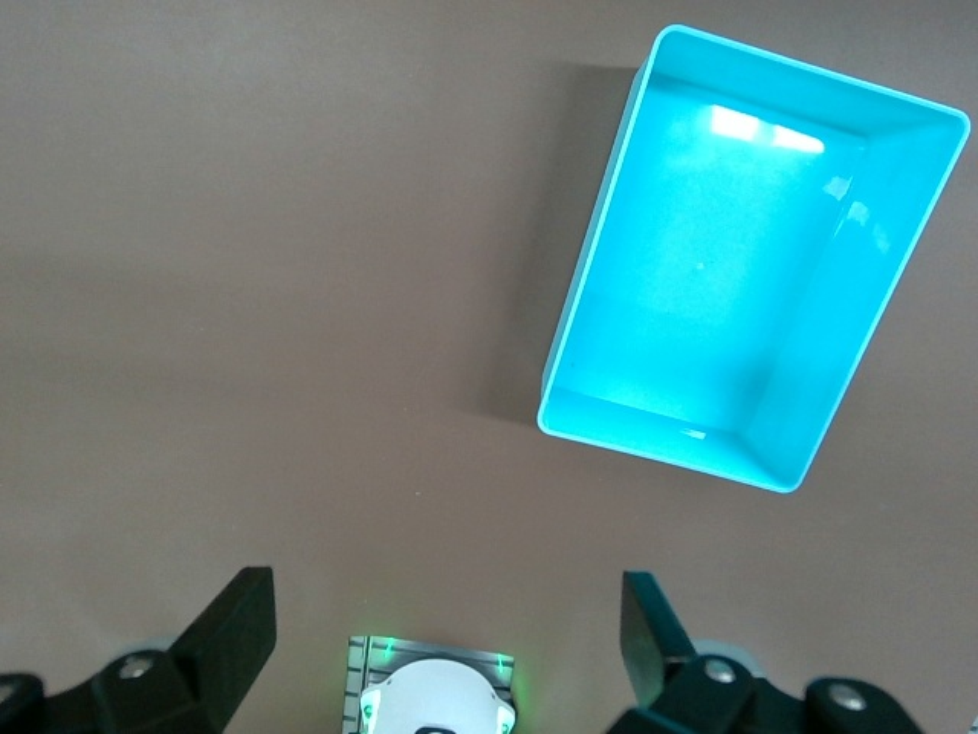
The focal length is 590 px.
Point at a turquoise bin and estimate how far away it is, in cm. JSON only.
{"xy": [589, 328], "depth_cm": 57.5}
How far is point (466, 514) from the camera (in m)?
0.638
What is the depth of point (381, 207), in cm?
54.3
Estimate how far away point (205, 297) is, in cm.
57.0
